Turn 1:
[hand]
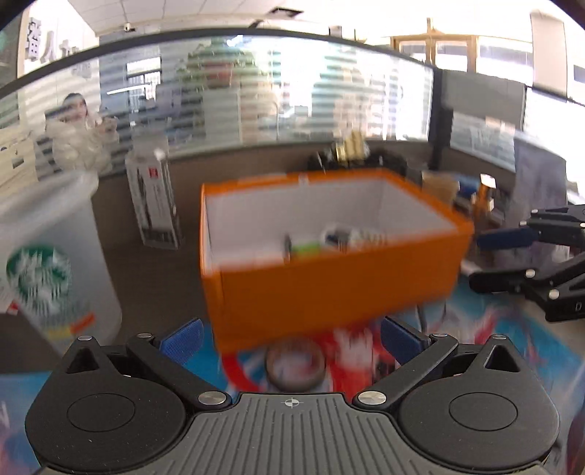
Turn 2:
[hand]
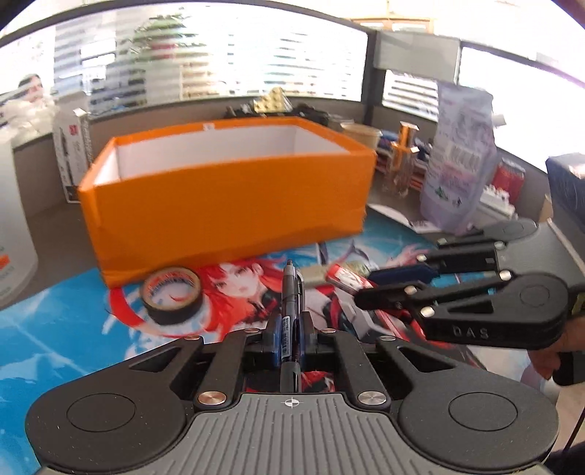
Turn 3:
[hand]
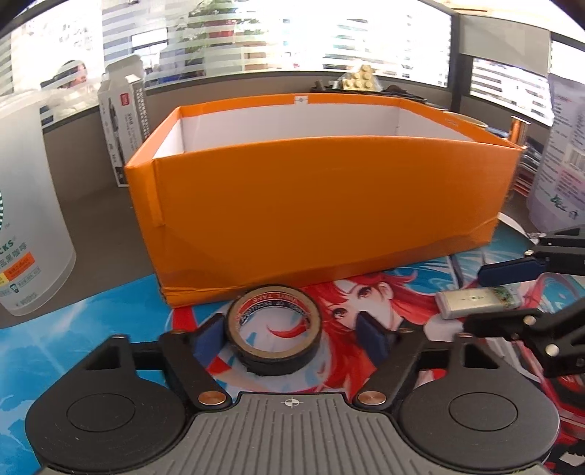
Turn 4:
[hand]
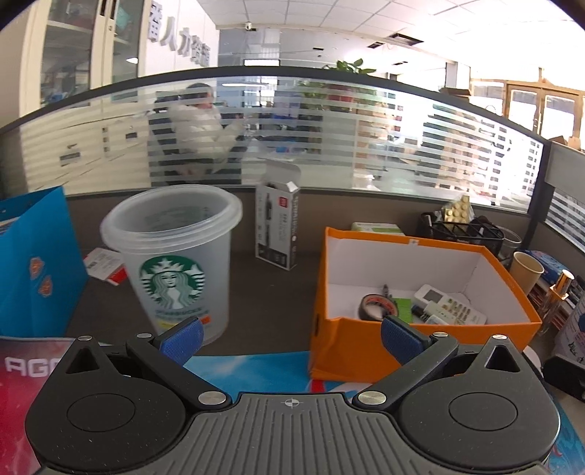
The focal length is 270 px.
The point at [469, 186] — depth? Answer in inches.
19.6 inches.
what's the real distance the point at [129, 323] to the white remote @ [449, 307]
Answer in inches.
19.5 inches.
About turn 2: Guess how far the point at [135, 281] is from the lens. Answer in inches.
8.9 inches.
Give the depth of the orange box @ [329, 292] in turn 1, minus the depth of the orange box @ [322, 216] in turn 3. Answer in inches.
3.2 inches.
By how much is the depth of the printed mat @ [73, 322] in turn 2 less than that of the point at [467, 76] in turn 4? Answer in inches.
140.2 inches.
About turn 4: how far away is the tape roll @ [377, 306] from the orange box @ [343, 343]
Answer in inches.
5.4 inches.
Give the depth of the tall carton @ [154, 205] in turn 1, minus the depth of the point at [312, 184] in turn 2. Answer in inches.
4.8 inches.
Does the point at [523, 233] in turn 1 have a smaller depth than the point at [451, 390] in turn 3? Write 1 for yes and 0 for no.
0
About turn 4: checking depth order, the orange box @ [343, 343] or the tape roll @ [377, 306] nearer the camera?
The orange box.
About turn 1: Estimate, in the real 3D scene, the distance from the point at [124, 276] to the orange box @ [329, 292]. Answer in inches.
11.9 inches.
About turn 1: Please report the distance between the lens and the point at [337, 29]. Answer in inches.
159.9 inches.
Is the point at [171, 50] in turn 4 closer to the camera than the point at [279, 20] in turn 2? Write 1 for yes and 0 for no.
0
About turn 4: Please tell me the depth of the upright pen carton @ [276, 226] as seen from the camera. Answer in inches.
18.0 inches.
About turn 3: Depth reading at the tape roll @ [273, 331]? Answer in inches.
6.3 inches.
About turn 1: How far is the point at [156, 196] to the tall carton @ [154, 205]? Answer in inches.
0.7 inches.
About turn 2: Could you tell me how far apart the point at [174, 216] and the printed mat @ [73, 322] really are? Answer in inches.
5.5 inches.
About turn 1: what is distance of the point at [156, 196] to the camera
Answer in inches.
14.2 inches.
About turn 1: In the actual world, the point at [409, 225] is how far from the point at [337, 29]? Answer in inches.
229.4 inches.
